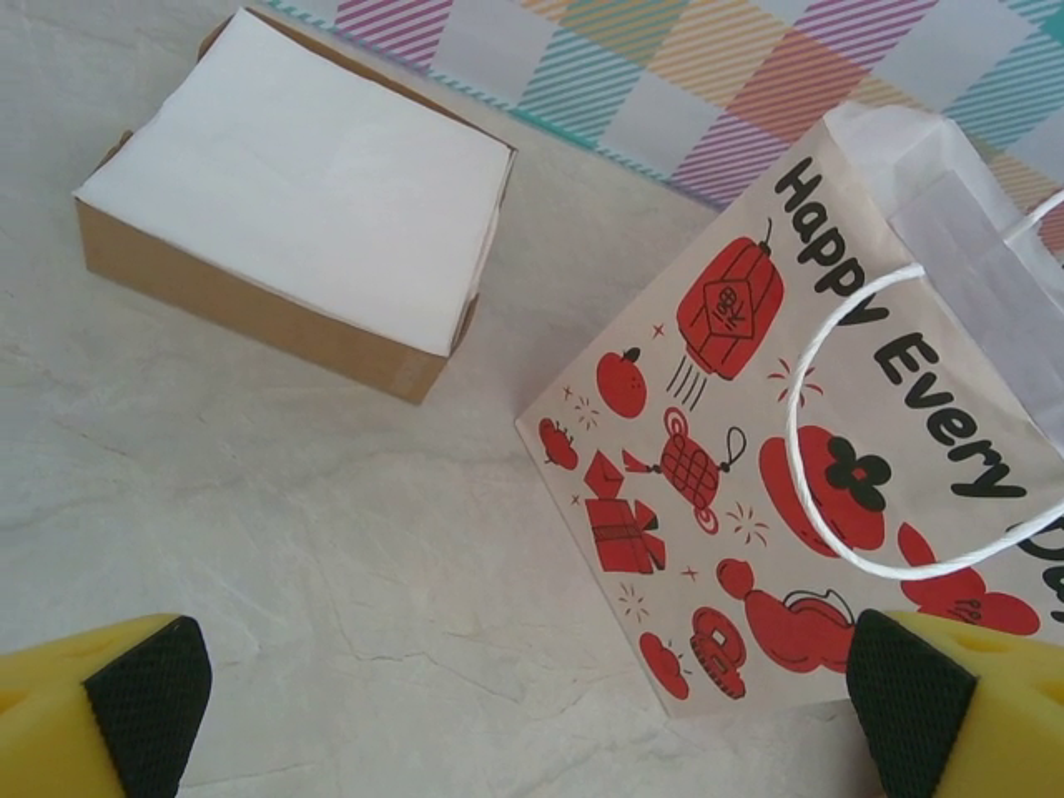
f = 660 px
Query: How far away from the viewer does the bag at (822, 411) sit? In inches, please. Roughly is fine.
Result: ~10 in
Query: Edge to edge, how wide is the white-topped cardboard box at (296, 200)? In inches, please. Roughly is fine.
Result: ~8 in
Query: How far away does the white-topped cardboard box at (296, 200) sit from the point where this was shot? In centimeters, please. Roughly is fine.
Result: ~38 cm
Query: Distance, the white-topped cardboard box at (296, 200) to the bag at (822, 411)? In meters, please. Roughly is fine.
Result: ~0.30 m
